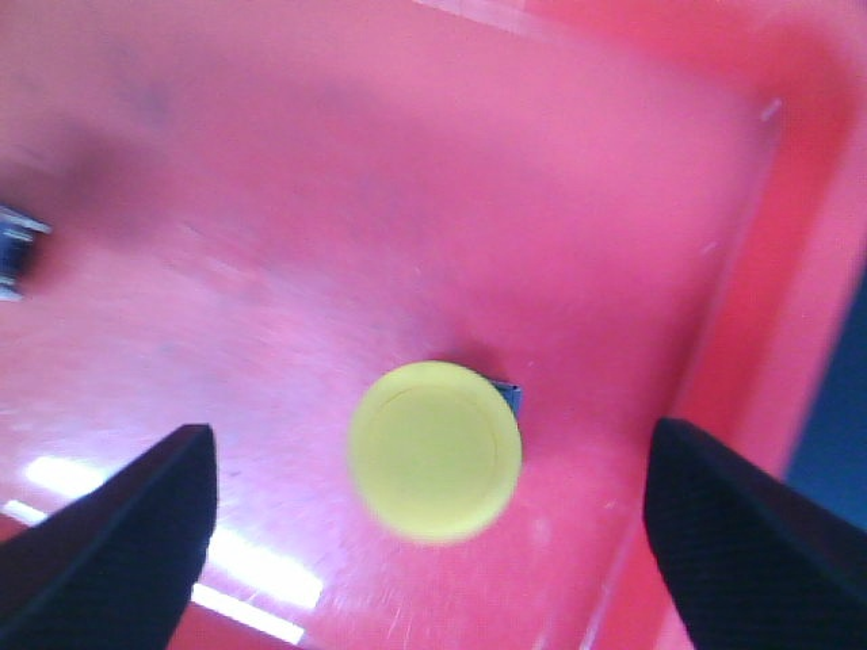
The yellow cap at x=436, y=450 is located 30 millimetres from the end effector's fingertips.
